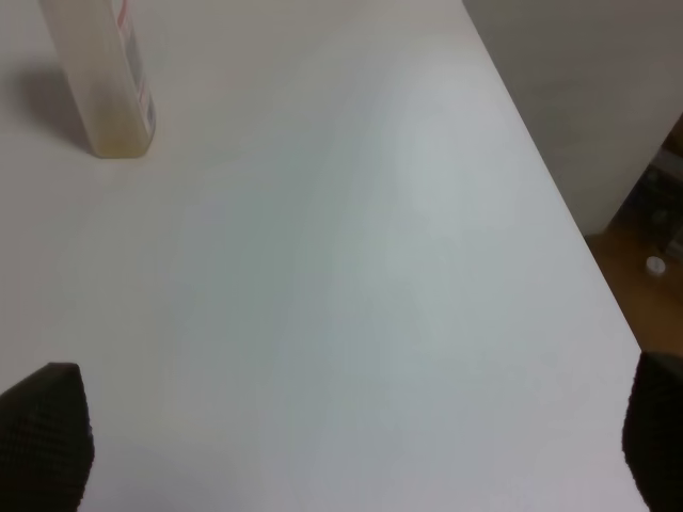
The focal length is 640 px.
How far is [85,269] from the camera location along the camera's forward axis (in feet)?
1.338

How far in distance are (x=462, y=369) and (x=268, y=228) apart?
6.33 inches

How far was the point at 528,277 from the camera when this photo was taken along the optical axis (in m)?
0.427

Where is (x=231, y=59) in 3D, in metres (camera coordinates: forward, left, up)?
(0.563, 0.094, 0.175)

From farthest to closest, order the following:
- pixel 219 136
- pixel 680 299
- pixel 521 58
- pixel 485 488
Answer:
1. pixel 680 299
2. pixel 521 58
3. pixel 219 136
4. pixel 485 488

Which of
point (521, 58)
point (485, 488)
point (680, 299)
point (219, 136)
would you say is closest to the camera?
point (485, 488)

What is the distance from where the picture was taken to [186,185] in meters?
0.463

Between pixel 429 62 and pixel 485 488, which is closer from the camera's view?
pixel 485 488

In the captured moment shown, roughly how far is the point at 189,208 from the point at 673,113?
3.615 feet

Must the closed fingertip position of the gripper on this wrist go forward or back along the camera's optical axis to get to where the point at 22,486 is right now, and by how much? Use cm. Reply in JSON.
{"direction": "back", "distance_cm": 2.4}

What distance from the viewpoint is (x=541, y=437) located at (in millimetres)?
353

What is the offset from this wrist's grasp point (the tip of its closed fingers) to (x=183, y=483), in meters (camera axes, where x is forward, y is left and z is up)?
(0.204, 0.083, -0.081)

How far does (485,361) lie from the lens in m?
0.382

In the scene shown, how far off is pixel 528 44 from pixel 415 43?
19.33 inches

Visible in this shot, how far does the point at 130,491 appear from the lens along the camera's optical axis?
320 millimetres

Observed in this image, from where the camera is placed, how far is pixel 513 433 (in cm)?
35.3

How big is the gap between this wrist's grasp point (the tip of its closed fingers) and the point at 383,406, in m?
0.245

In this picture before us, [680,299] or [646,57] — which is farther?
[680,299]

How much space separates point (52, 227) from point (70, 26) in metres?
0.128

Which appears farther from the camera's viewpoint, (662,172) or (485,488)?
(662,172)

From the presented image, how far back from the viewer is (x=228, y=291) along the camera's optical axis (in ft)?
1.321

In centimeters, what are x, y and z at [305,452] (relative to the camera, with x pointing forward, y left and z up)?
(33.8, 1.7, -10.1)

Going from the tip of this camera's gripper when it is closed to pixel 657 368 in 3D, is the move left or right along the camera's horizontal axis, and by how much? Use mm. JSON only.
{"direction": "right", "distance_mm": 51}

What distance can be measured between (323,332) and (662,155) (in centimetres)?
139.5

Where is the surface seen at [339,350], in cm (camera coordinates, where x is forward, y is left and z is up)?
(38.0, 0.0, -5.3)

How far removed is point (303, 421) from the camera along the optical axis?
13.73 inches

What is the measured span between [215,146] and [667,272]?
54.83 inches
